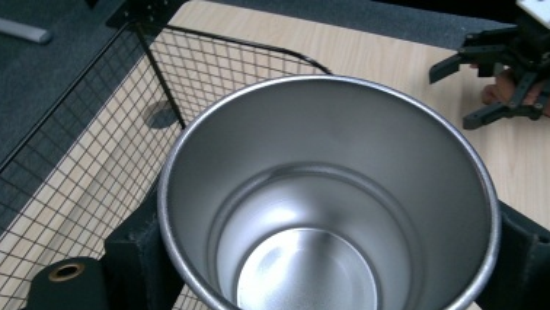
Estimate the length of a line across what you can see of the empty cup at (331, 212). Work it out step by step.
Actual size ≈ 7.0 cm
Edges: (159, 212), (499, 212)
Size in the image = 499 - 159 = 340 px
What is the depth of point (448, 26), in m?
1.439
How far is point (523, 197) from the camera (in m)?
0.366
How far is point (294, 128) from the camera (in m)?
0.094
